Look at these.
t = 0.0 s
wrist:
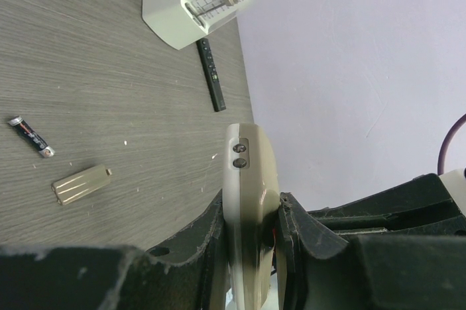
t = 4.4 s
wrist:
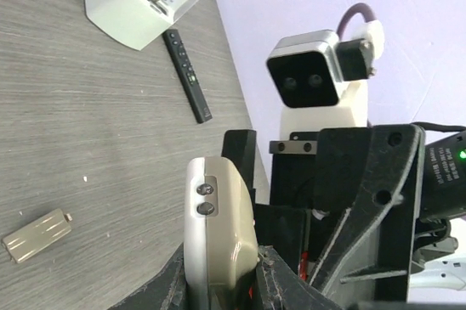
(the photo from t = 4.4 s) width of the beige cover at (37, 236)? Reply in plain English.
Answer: Close to 2.5 cm.
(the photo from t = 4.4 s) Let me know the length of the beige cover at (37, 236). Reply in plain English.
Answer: Around 6.0 cm long.
